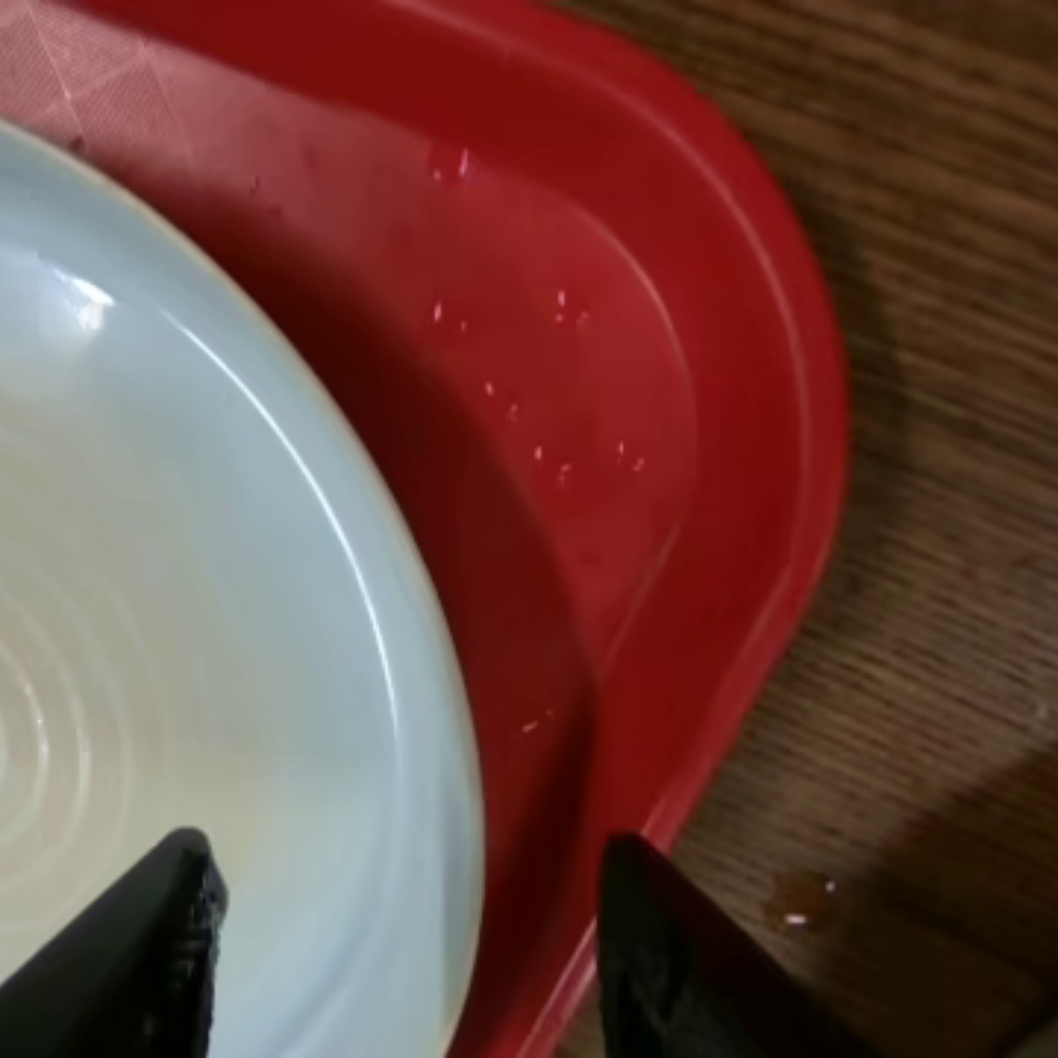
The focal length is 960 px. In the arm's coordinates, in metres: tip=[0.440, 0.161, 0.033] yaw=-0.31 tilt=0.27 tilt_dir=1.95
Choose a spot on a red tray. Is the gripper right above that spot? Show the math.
Red tray: at (489, 210)
Where the gripper would land: (445, 748)
Error right in the picture ~ 0.003 m
Error up in the picture ~ 0.067 m
Picture right, in the arm's axes = (cos(yaw), sin(yaw)) = (cos(-0.31), sin(-0.31)) = (0.952, -0.305)
Picture up, in the arm's axes = (-sin(yaw), cos(yaw)) = (0.305, 0.952)
Move = error right * picture right + error up * picture up = 0.003 * (0.952, -0.305) + 0.067 * (0.305, 0.952) = (0.023, 0.063) m
New position = tip + move = (0.440, 0.161) + (0.023, 0.063) = (0.463, 0.224) m
Length of the move = sqrt(0.023**2 + 0.063**2) = 0.067 m
Lined up (within 0.02 m)? 0.067 >= 0.02, so no
